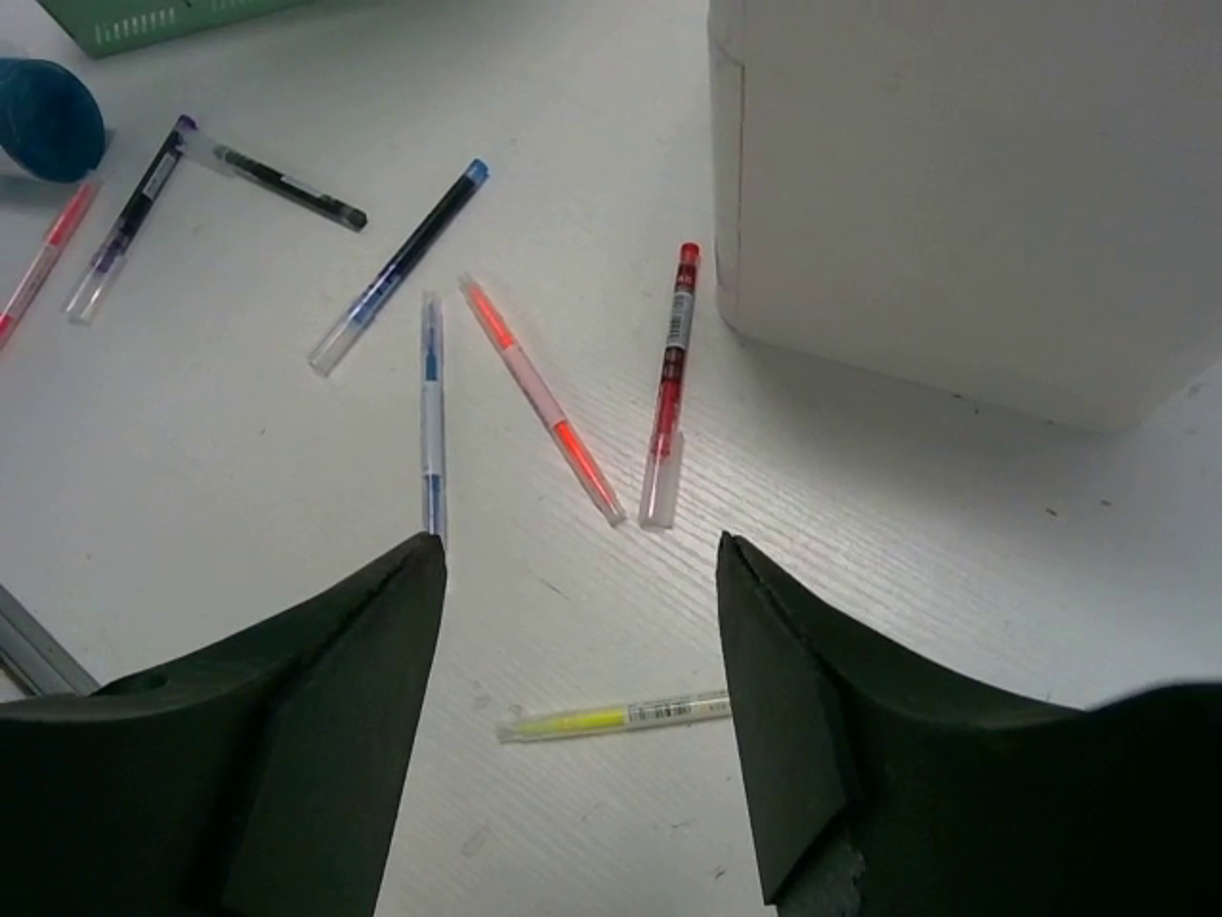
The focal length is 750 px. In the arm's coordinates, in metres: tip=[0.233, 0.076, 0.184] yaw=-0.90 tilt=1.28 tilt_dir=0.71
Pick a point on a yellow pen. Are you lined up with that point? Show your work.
Yellow pen: at (694, 707)
Where the gripper would land if lowered vertically: (651, 666)
Offset right in the picture ≈ 0.018 m
Offset up in the picture ≈ -0.016 m
Picture right, in the arm's axes = (cos(yaw), sin(yaw)) = (cos(-0.90), sin(-0.90)) = (0.622, -0.783)
Picture up, in the arm's axes = (-sin(yaw), cos(yaw)) = (0.783, 0.622)
Move = offset right × picture right + offset up × picture up = 0.018 × (0.622, -0.783) + (-0.016) × (0.783, 0.622) = (-0.001, -0.024) m
Target = tip + move = (0.233, 0.076) + (-0.001, -0.024) = (0.232, 0.052) m
Length of the move = √((-0.001)² + (-0.024)²) = 0.024 m
Lined up (within 0.02 m)? 0.024 ≥ 0.02, so no
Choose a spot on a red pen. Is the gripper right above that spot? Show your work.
Red pen: at (659, 495)
Where the gripper would land if lowered vertically: (651, 666)
Offset right in the picture ≈ 0.005 m
Offset up in the picture ≈ 0.072 m
Picture right, in the arm's axes = (cos(yaw), sin(yaw)) = (cos(-0.90), sin(-0.90)) = (0.622, -0.783)
Picture up, in the arm's axes = (-sin(yaw), cos(yaw)) = (0.783, 0.622)
Move = offset right × picture right + offset up × picture up = 0.005 × (0.622, -0.783) + 0.072 × (0.783, 0.622) = (0.059, 0.041) m
Target = tip + move = (0.233, 0.076) + (0.059, 0.041) = (0.292, 0.117) m
Length of the move = √(0.059² + 0.041²) = 0.072 m
Lined up (within 0.02 m)? 0.072 ≥ 0.02, so no
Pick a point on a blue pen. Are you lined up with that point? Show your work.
Blue pen: at (358, 316)
Where the gripper would land if lowered vertically: (651, 666)
Offset right in the picture ≈ -0.148 m
Offset up in the picture ≈ 0.176 m
Picture right, in the arm's axes = (cos(yaw), sin(yaw)) = (cos(-0.90), sin(-0.90)) = (0.622, -0.783)
Picture up, in the arm's axes = (-sin(yaw), cos(yaw)) = (0.783, 0.622)
Move = offset right × picture right + offset up × picture up = -0.148 × (0.622, -0.783) + 0.176 × (0.783, 0.622) = (0.046, 0.225) m
Target = tip + move = (0.233, 0.076) + (0.046, 0.225) = (0.279, 0.301) m
Length of the move = √(0.046² + 0.225²) = 0.230 m
Lined up (within 0.02 m)? 0.230 ≥ 0.02, so no
